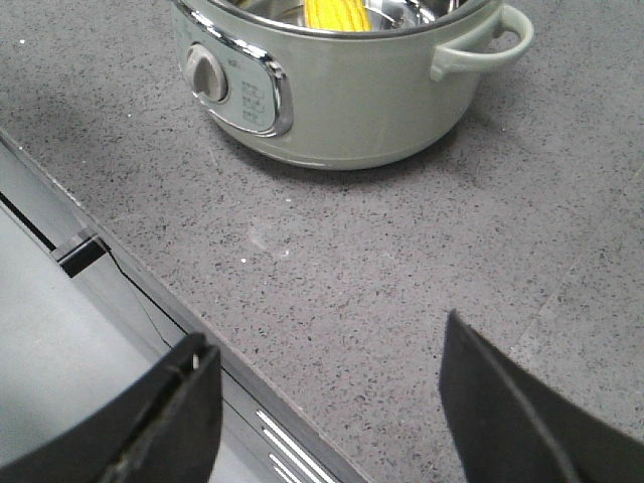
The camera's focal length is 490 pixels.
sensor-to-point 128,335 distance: 112.8cm
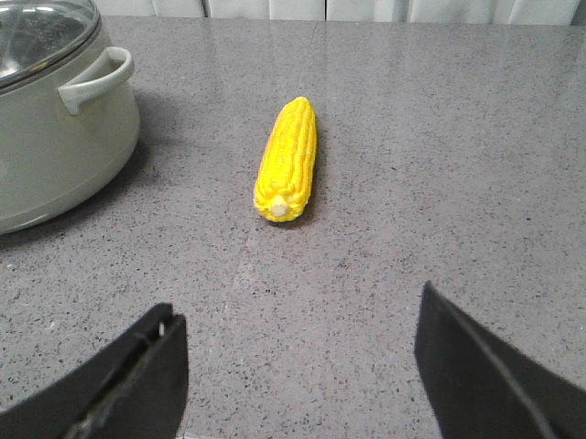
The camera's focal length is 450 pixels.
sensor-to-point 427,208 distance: 40.3cm
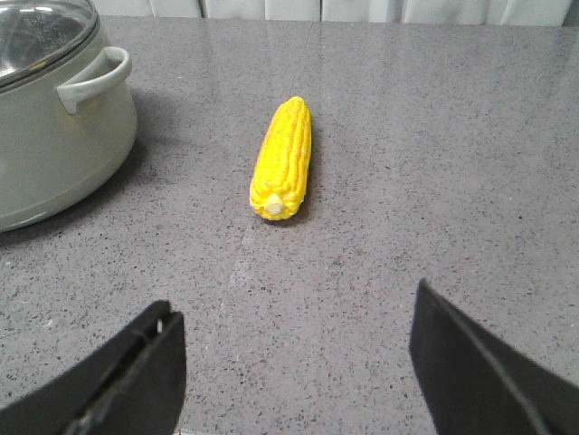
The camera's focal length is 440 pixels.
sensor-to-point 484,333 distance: 9.1cm
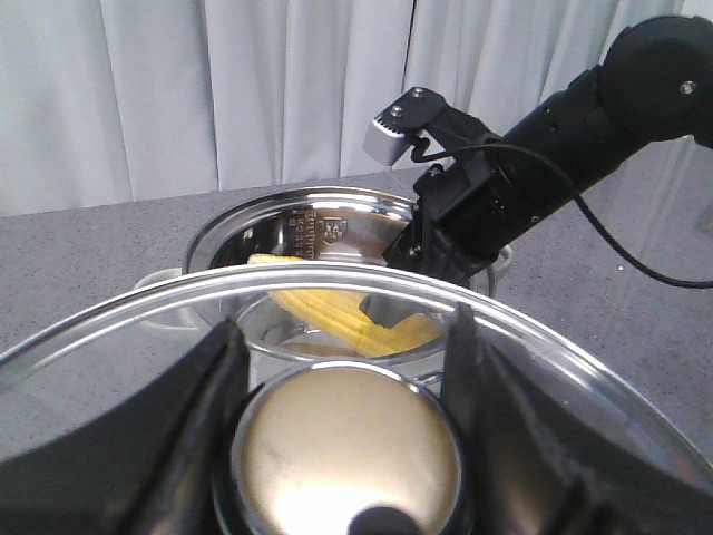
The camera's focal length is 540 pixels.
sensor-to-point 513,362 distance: 9.8cm
